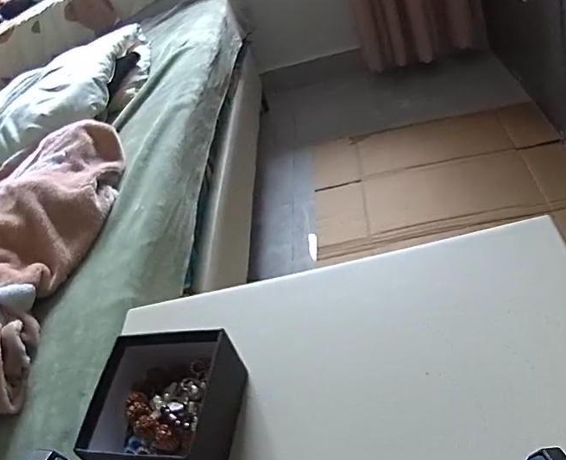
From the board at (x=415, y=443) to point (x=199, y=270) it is 21.5 inches.
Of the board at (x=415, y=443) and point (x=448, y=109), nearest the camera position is the board at (x=415, y=443).
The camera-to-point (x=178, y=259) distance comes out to 28.1 inches.
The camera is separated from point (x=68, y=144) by 31.4 inches.
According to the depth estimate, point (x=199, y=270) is 32.4 inches from the camera.
